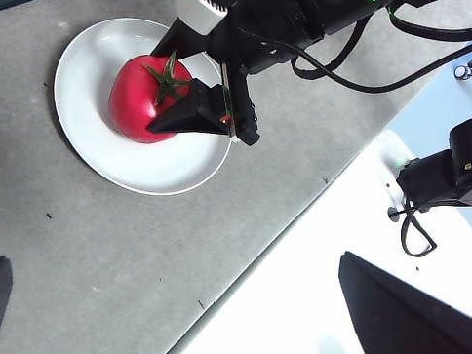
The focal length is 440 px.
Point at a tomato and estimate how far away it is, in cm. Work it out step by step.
Location: (148, 85)
Edge pixels: (134, 140), (159, 57)
Apparent span = √((159 - 134)² + (140 - 57)²) = 87 px
Real span ≈ 7.8 cm
Distance = focal length × real span / apparent span = 440 × 7.8 / 87 = 39.4 cm
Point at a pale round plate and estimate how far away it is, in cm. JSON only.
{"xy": [177, 164], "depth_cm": 44.1}
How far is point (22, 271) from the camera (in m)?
0.354
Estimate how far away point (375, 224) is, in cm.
53.5
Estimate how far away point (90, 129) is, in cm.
41.2
